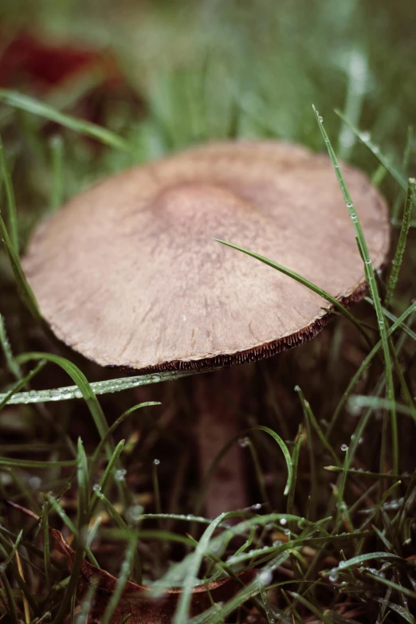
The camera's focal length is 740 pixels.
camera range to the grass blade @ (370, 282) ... 137 millimeters
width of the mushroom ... 73 millimeters
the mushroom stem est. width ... 9 millimeters
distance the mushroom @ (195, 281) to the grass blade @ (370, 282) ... 33 millimeters
